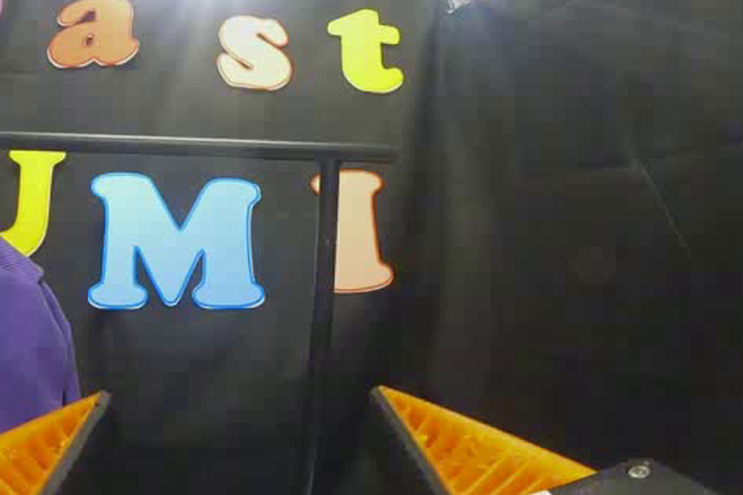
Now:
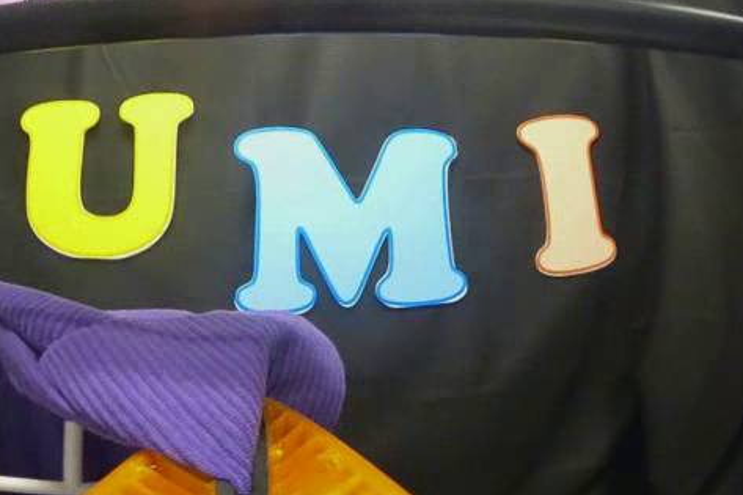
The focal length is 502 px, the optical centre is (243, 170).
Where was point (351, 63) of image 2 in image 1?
[184, 127]
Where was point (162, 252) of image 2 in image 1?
[37, 261]
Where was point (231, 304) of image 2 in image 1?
[84, 299]
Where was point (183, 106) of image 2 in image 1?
[58, 151]
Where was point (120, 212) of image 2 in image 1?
[7, 229]
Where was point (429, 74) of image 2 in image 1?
[244, 137]
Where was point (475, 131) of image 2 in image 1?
[276, 181]
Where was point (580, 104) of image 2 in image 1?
[370, 161]
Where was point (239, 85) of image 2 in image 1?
[100, 139]
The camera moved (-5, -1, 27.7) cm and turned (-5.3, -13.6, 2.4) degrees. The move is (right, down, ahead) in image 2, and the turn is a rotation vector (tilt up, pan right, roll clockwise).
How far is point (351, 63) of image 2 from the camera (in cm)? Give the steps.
Match in image 1: (184, 127)
Lens distortion: too large to triangulate
Depth ~ 79.0 cm
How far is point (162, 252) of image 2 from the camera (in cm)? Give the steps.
Match in image 1: (37, 261)
Lens distortion: too large to triangulate
Depth ~ 72.2 cm
